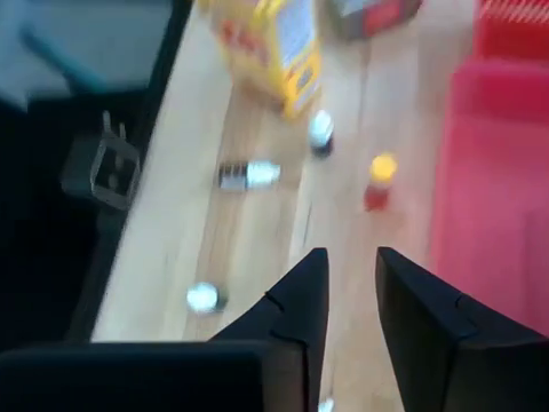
Lining my fingers up with the red bottle at (380,182) takes a sideways move of 2.7 cm right.
The forward offset of the red bottle at (380,182) from the gripper's fingertips along the gripper's axis is 14.7 cm.
